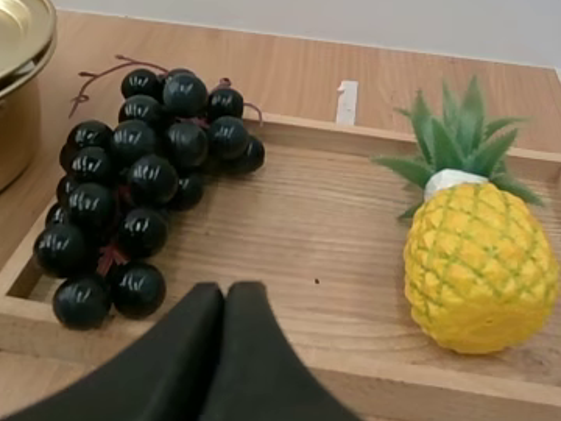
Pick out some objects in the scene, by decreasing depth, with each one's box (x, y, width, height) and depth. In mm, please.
black grape bunch: [34, 67, 231, 262]; 248 mm
yellow toy pineapple: [374, 78, 185, 276]; 213 mm

